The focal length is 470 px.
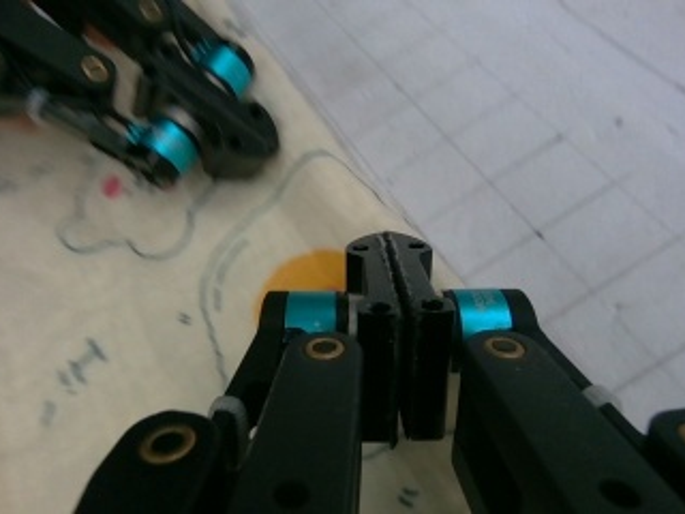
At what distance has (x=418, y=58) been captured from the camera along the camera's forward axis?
0.15 metres

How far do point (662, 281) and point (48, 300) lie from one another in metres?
0.17

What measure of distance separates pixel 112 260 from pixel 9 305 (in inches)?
1.45

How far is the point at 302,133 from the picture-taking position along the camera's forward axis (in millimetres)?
144

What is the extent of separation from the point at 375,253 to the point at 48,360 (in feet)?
0.35

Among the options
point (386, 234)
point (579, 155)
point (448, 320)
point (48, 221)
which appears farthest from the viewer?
point (48, 221)

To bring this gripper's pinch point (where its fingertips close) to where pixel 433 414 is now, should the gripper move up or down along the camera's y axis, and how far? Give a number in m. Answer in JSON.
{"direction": "down", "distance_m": 0.018}

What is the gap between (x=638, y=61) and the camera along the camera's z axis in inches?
5.07

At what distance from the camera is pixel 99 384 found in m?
0.12

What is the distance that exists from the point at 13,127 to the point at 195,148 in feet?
0.34

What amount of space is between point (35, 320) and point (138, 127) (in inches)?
2.76

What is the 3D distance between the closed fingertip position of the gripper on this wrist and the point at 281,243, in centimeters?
3.2

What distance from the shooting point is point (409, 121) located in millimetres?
142

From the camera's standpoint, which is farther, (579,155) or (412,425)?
(579,155)

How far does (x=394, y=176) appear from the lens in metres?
0.14

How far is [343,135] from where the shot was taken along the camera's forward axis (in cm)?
14.7

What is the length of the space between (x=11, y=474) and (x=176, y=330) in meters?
0.06

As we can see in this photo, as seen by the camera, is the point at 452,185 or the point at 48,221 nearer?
the point at 452,185

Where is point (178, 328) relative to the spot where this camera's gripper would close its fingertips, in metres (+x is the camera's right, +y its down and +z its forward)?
(-0.052, 0.011, 0.014)

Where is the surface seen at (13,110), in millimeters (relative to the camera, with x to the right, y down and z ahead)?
(-80, -36, 111)

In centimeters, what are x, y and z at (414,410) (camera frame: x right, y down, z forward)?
(1.2, 2.5, 7.7)

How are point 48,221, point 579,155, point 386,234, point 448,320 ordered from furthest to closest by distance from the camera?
1. point 48,221
2. point 579,155
3. point 386,234
4. point 448,320

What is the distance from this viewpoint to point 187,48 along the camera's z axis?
0.13m

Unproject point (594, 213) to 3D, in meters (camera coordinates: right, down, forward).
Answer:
(0.062, -0.011, 0.115)

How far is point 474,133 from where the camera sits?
13.4cm

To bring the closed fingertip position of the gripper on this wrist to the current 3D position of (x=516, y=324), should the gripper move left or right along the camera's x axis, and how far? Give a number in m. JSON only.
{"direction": "right", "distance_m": 0.022}

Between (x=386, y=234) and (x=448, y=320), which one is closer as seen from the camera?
(x=448, y=320)
